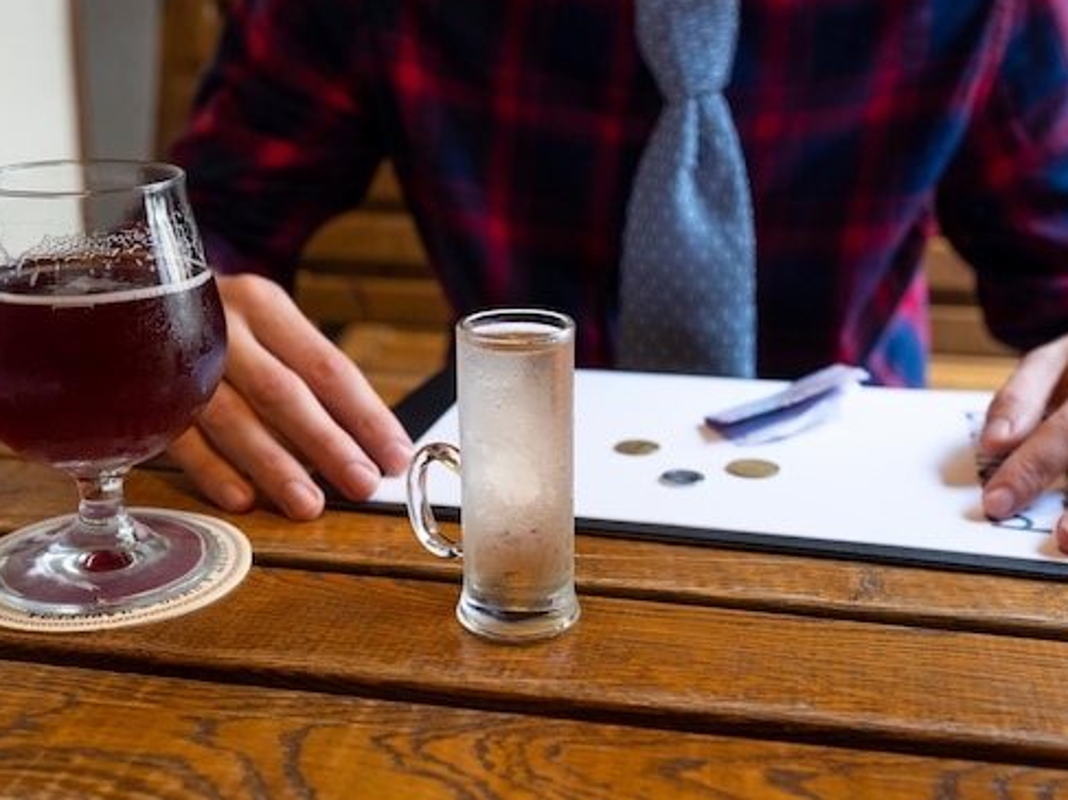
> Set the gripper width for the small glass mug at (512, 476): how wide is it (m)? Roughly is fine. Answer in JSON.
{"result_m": 0.05}
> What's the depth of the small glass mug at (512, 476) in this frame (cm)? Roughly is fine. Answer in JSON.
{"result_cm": 69}
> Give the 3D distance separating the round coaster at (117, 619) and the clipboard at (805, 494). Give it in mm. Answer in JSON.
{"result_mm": 261}
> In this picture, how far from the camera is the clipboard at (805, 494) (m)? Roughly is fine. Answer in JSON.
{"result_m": 0.80}
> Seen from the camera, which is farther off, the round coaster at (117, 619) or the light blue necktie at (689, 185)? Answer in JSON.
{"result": "light blue necktie"}
